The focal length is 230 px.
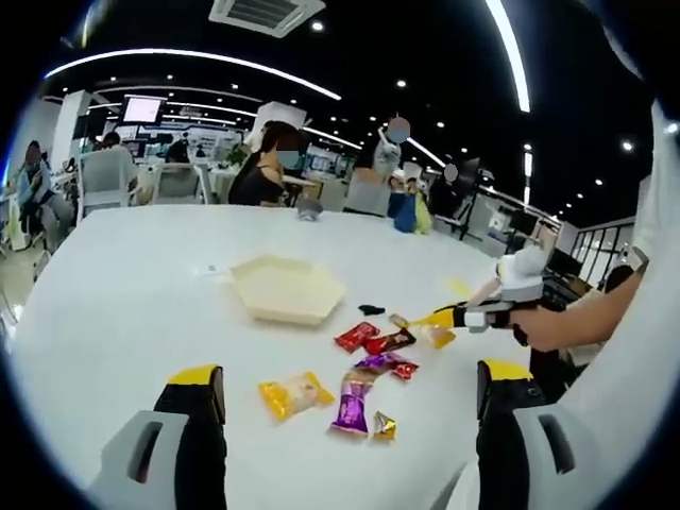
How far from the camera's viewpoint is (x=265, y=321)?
324 mm

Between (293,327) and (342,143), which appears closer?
(293,327)

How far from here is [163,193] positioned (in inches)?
46.80

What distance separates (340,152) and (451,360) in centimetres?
572.2

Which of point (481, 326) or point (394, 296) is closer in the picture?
point (481, 326)

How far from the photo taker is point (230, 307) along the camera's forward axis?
1.064 ft

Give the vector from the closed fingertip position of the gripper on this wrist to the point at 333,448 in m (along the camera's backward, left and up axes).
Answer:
(-0.043, 0.010, -0.137)

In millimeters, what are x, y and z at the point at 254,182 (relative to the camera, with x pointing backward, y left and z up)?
(-993, 449, 387)

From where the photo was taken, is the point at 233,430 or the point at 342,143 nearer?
the point at 233,430

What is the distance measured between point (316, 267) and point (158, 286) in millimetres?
333

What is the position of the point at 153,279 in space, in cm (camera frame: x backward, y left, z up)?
(-30.3, 35.8, -3.5)

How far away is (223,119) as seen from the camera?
4467mm

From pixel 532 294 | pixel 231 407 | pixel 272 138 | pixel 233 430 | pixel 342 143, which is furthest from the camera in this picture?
pixel 342 143

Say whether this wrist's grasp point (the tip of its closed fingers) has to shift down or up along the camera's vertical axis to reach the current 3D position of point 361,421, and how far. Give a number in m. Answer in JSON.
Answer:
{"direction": "down", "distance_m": 0.119}

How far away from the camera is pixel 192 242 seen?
48.5 centimetres

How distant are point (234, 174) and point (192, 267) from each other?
2.541 m

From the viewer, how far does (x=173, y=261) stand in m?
0.378

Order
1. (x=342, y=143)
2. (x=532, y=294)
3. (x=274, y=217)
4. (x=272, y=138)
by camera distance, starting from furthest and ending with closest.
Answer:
(x=342, y=143) > (x=272, y=138) > (x=274, y=217) > (x=532, y=294)

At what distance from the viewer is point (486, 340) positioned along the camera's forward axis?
0.417m

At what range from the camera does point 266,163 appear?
1.039 metres

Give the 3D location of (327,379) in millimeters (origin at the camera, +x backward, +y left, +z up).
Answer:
(-255, 23, -149)

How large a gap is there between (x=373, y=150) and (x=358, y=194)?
1.168 feet

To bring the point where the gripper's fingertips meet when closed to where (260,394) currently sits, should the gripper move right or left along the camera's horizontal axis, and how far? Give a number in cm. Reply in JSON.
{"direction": "left", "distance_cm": 9.2}

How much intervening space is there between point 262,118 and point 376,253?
18.346 ft

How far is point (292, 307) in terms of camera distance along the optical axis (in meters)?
0.367

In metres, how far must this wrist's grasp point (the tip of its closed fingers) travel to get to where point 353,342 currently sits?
0.207

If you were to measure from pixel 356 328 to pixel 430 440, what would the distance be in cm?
20.9
